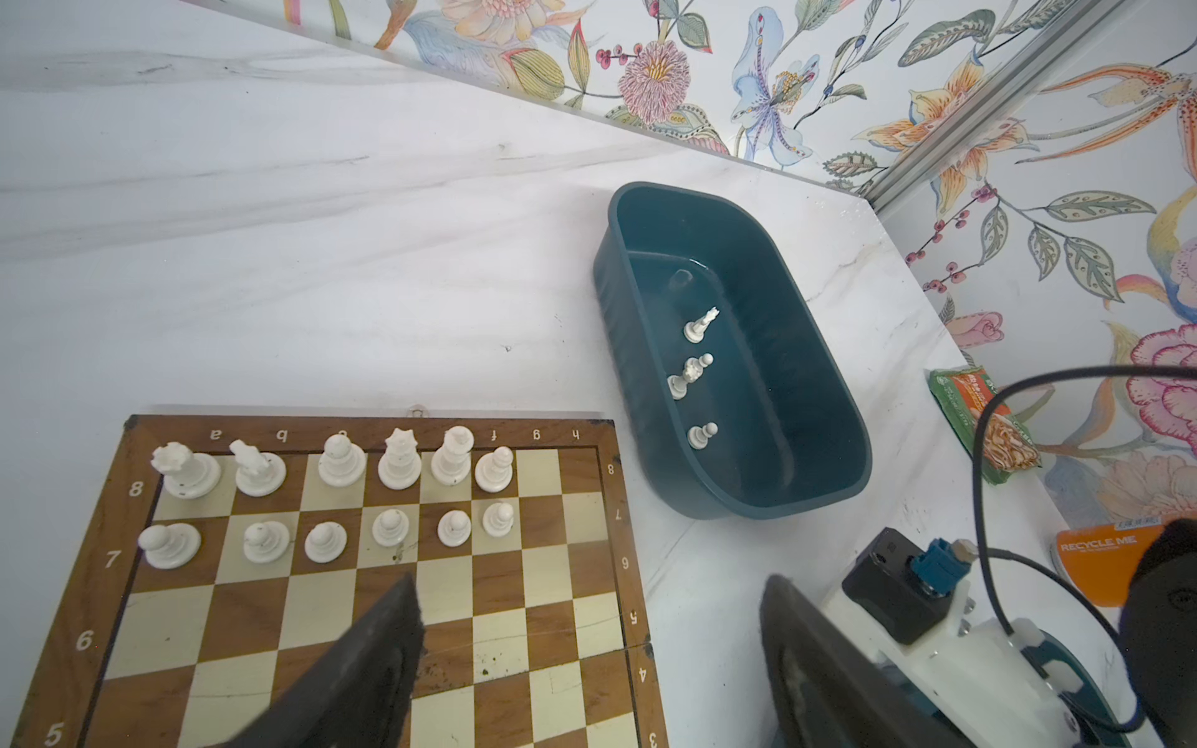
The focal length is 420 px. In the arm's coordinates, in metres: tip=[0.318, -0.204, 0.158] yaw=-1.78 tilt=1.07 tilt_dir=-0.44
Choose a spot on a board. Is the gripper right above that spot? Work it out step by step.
Board: at (176, 650)
Where the gripper would land: (479, 628)
Error right in the image ≈ -0.112 m
Error up in the image ≈ -0.007 m
Image right, in the arm's axes = (cos(yaw), sin(yaw)) = (cos(-1.78), sin(-1.78)) = (-0.208, -0.978)
Image up, in the arm's axes = (-sin(yaw), cos(yaw)) = (0.978, -0.208)
Move = error right × image right + error up × image up = -0.112 × (-0.208, -0.978) + (-0.007) × (0.978, -0.208) = (0.016, 0.111) m
Target = tip + move = (0.318, -0.204) + (0.016, 0.111) = (0.334, -0.093) m
Distance to move = √(0.016² + 0.111²) = 0.112 m
Lined up (within 0.02 m)? 0.112 ≥ 0.02, so no
